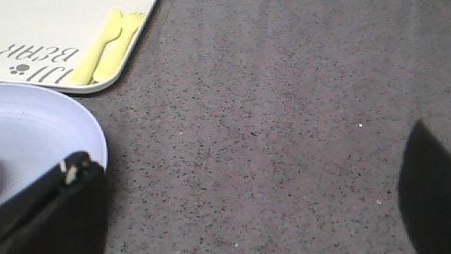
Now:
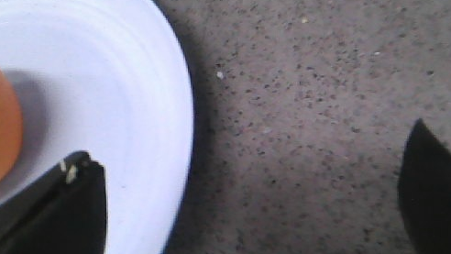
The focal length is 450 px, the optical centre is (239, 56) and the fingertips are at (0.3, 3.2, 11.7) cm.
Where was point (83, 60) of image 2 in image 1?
[35, 149]
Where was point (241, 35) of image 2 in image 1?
[141, 140]
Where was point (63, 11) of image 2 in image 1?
[26, 122]
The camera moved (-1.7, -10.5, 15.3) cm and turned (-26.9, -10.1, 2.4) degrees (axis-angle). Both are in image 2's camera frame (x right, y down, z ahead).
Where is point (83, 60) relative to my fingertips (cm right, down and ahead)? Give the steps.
In image 1: (35, 149)
Lens distortion: small
Corrected for the turn = (35, 149) rotated by (26.9, 10.1, -2.4) degrees = (123, -60)
Disparity in y = -60 − 60 = -120 px
Pixels from centre = -60 − 56 = -116 px
Depth = (focal length × move down − pixels from centre × move ahead) / disparity = (450 × (-10.5) − (-116) × 15.3) / (-120) = (-4725 − (-1774.8)) / (-120) = -2950.2 / (-120) = 24.6 cm
Right of the camera = (x − centre x) × depth / focal length = (83 − 239) × 24.6 / 450 = -8.5 cm
Down from the camera = (y − centre y) × depth / focal length = (60 − 56) × 24.6 / 450 = 0.2 cm
From the fingertips = (right, down, depth) − fingertips = (-8.5, 0.2, 24.6) − (0.3, 3.2, 11.7) = (-8.8, -3.0, 12.9) cm
Between the fingers? no
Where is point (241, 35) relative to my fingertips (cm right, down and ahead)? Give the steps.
In image 1: (141, 140)
Lens distortion: small
Corrected for the turn = (141, 140) rotated by (26.9, 10.1, -2.4) degrees = (221, -73)
Disparity in y = -73 − 35 = -108 px
Pixels from centre = -73 − 56 = -129 px
Depth = (focal length × move down − pixels from centre × move ahead) / disparity = (450 × (-10.5) − (-129) × 15.3) / (-108) = (-4725 − (-1973.7)) / (-108) = -2751.3 / (-108) = 25.5 cm
Right of the camera = (x − centre x) × depth / focal length = (241 − 239) × 25.5 / 450 = 0.1 cm
Down from the camera = (y − centre y) × depth / focal length = (35 − 56) × 25.5 / 450 = -1.2 cm
From the fingertips = (right, down, depth) − fingertips = (0.1, -1.2, 25.5) − (0.3, 3.2, 11.7) = (-0.2, -4.4, 13.8) cm
Between the fingers? no
